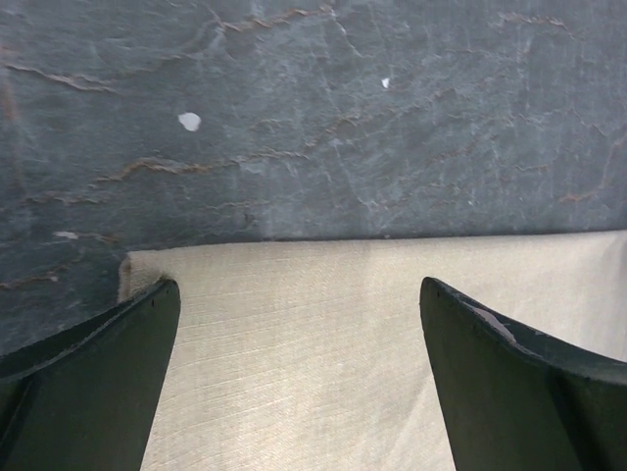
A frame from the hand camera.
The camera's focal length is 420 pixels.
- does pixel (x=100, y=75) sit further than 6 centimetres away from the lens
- yep
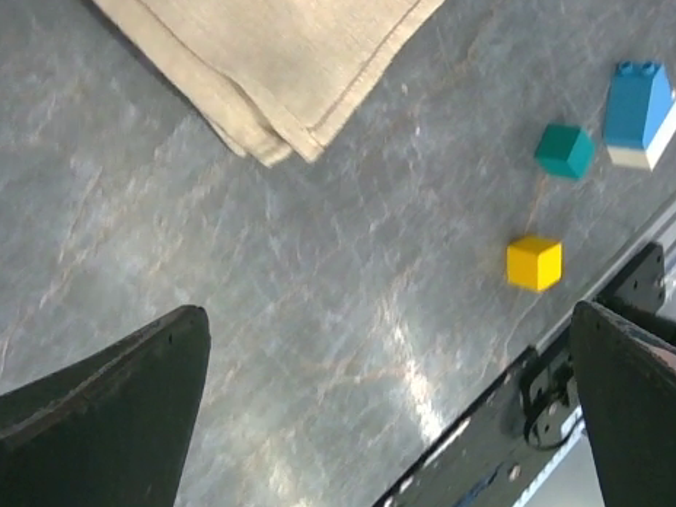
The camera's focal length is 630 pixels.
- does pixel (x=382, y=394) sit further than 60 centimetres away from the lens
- nope
